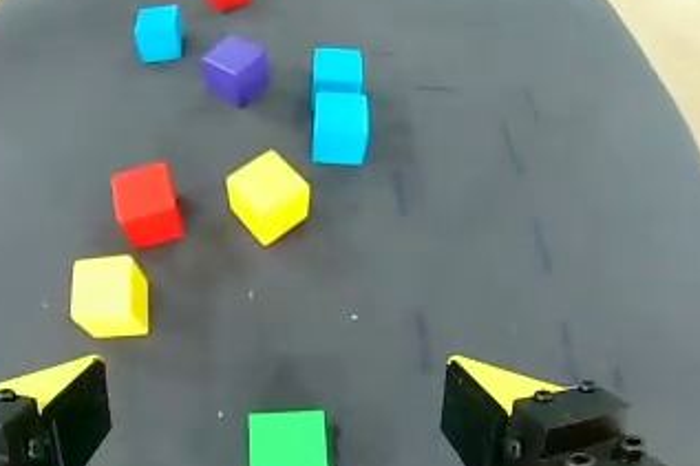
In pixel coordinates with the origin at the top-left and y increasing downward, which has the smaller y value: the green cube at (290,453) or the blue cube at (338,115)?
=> The blue cube
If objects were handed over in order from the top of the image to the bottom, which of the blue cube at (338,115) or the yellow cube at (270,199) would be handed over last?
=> The yellow cube
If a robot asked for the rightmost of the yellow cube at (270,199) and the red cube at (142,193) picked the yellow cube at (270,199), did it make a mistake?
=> No
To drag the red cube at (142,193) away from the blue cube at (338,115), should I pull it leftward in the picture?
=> Yes
